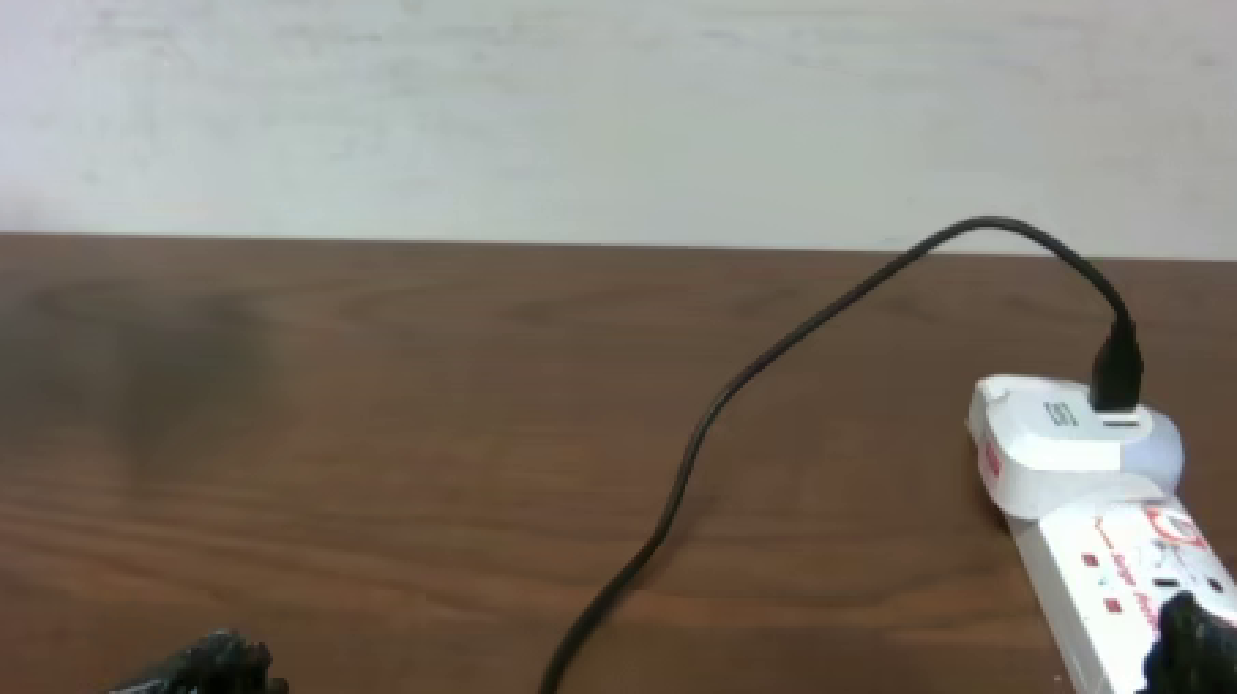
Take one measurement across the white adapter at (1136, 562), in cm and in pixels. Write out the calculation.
Actual size ≈ 6.5 cm
Opposite edges: (1042, 603), (1199, 535)
Size in pixels = √((1199 − 1042)² + (603 − 535)²) = 171 px
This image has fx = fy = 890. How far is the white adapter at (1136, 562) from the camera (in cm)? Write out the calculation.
Depth = focal length × actual size ÷ size in pixels = 890 × 6.5 ÷ 171 = 33.8 cm
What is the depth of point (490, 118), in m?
0.581
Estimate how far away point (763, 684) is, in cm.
30.0
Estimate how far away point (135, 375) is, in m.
0.473
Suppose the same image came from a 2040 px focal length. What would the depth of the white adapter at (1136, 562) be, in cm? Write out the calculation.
Depth = focal length × actual size ÷ size in pixels = 2040 × 6.5 ÷ 171 = 77.5 cm
